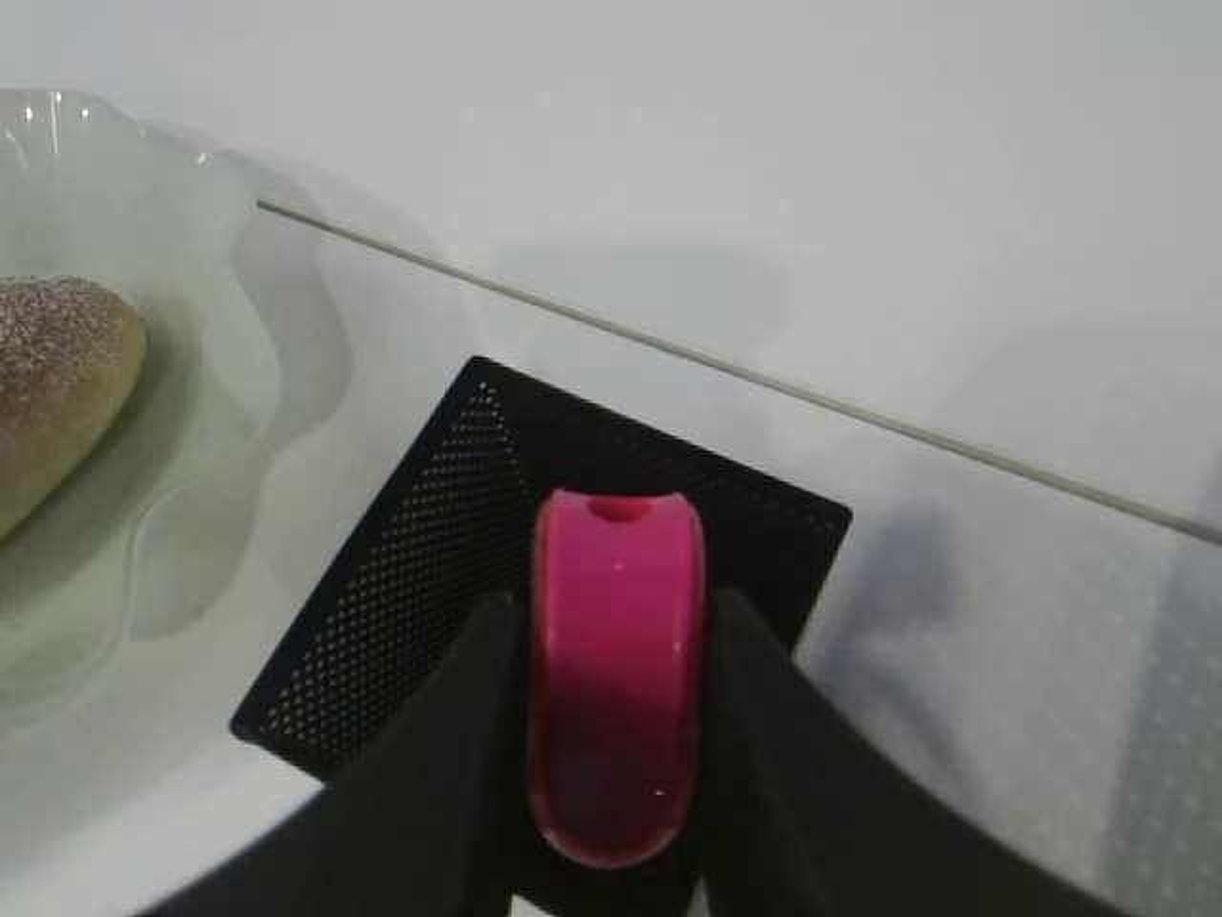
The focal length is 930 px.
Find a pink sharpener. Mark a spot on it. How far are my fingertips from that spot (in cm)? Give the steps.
Where the fingertips would meet: at (605, 618), depth ≈ 12.1 cm
Pink sharpener: at (617, 644), depth ≈ 10.6 cm
Ahead = object depth - fingertip depth = 10.6 - 12.1 = -1.5 cm
Right of the fingertips ≈ 0.1 cm
Down from the fingertips ≈ 0.0 cm
Total distance = √(ahead² + right² + down²) = √((-1.5)² + 0.1² + 0.0²) = 1.5 cm
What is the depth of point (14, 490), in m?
0.254
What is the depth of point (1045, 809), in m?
0.222
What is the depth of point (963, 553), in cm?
25.3
